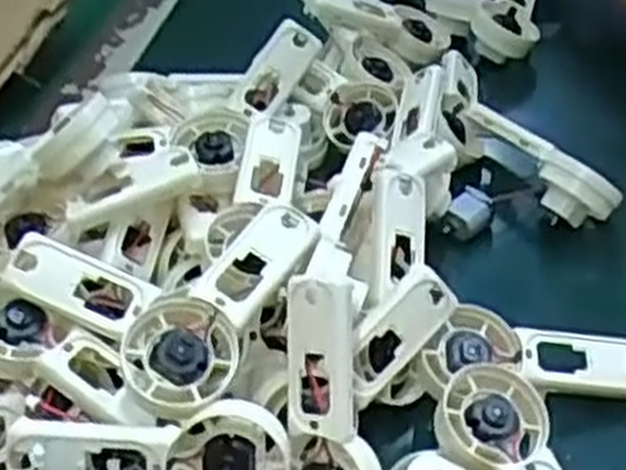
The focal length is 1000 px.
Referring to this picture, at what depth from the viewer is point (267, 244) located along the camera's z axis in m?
0.376

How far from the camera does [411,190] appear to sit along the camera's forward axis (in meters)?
0.413

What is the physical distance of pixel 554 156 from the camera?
46.4 centimetres

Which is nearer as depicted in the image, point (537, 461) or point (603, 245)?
point (537, 461)

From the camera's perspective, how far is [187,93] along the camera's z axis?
0.523 metres

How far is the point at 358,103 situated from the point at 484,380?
7.52 inches

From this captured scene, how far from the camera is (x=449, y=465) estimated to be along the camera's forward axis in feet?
1.149

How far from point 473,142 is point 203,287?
211 millimetres

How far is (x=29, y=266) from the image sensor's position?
0.380m

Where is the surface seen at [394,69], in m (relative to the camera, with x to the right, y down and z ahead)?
(0.045, -0.091, 0.546)

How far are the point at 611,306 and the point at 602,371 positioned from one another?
6.2 centimetres

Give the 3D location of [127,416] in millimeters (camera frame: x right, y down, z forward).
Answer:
(-65, 63, 357)

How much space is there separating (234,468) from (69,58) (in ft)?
1.166

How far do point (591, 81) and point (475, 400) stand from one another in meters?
0.254

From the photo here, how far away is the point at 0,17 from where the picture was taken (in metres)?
0.596

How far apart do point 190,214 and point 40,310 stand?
7.8 cm

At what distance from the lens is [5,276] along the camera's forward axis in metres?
0.375

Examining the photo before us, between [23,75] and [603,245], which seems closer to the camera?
[603,245]

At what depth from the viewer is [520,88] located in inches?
22.02

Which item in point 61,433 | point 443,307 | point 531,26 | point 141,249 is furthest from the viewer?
point 531,26

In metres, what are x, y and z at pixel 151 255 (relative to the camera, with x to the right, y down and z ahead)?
(-0.069, 0.008, 0.434)

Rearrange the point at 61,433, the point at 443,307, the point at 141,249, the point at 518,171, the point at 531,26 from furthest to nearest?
the point at 531,26 → the point at 518,171 → the point at 141,249 → the point at 443,307 → the point at 61,433
